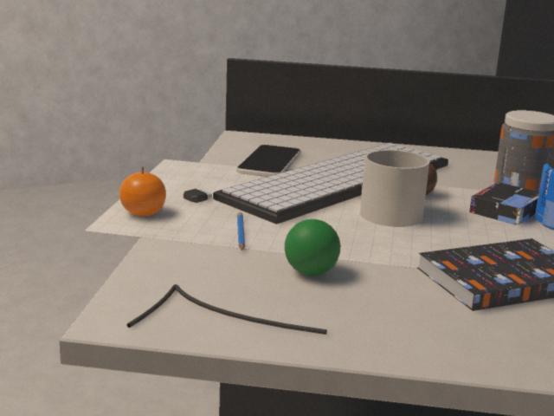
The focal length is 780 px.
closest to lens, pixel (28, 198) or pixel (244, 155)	pixel (244, 155)
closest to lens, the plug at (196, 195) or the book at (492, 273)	book
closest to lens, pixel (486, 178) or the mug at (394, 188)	mug at (394, 188)
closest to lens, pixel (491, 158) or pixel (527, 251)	pixel (527, 251)
